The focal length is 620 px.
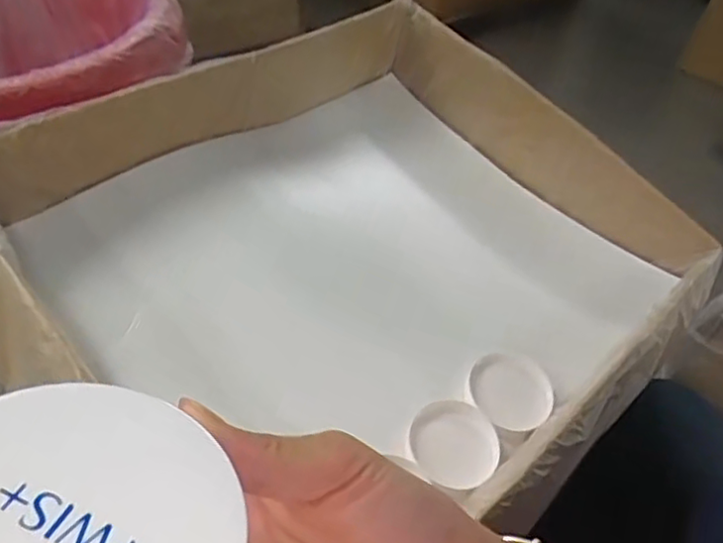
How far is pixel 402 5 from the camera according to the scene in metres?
0.739

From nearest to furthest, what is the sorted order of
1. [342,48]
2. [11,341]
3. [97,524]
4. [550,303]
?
[97,524] < [11,341] < [550,303] < [342,48]

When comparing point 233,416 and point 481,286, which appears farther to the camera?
point 481,286

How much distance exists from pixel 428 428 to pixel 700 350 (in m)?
0.528

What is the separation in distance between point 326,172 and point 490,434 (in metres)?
0.335

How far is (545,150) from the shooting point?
0.684m

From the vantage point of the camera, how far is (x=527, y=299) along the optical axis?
645mm

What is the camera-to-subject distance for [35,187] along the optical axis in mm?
554

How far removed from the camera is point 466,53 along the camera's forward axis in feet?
2.374

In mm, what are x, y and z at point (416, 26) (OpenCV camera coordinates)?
(66, -293, 745)

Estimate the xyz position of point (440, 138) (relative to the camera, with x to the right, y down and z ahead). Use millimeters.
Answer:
(97, -165, 771)

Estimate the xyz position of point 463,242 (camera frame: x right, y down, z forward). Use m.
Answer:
(0.112, -0.032, 0.688)

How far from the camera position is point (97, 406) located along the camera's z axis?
6.21 inches

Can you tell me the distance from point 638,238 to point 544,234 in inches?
3.79

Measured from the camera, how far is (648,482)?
0.741m

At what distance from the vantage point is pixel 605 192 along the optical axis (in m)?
0.664

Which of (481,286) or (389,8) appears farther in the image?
(389,8)

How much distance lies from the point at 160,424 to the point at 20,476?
0.033 m

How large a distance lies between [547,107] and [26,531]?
25.96 inches

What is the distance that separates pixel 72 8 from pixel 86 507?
1358 millimetres

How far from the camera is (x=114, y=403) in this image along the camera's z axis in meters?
0.160

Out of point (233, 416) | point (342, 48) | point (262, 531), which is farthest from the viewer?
point (342, 48)

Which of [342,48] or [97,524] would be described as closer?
[97,524]
